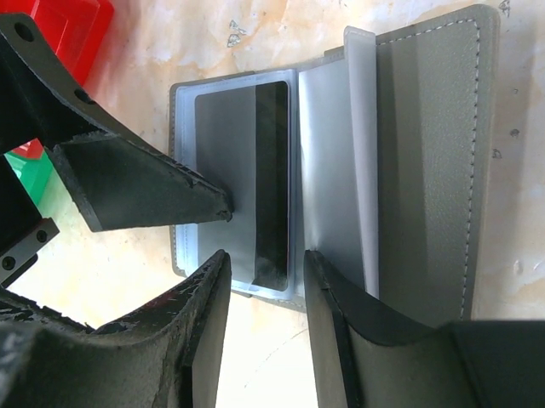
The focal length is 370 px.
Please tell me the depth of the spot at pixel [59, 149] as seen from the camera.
163 mm

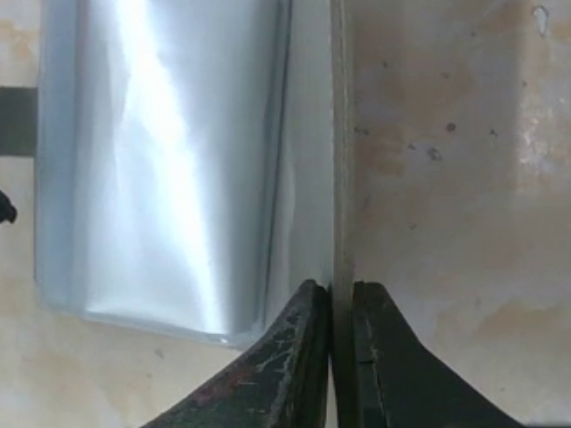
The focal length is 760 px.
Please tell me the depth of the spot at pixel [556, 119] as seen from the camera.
162 mm

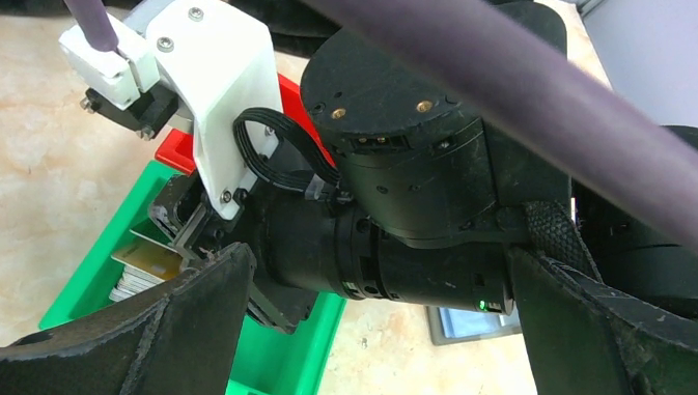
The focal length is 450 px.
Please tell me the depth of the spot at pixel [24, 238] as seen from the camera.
330 mm

